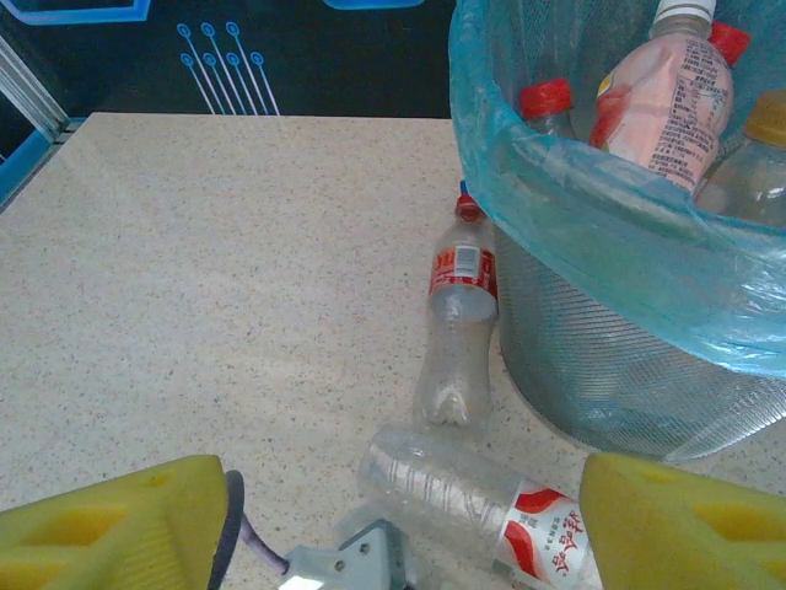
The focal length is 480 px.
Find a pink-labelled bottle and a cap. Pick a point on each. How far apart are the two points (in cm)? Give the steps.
Pink-labelled bottle: at (665, 101), depth ≈ 24.3 cm
Cap: at (549, 97), depth ≈ 28.8 cm
Difference across the image ≈ 4.9 cm
Depth difference = 28.8 - 24.3 = 4.5 cm
Distance = √(difference across the image² + depth difference²) = √(4.9² + 4.5²) = 6.7 cm
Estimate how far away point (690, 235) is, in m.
0.138
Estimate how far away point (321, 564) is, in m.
0.276
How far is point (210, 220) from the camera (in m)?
0.593
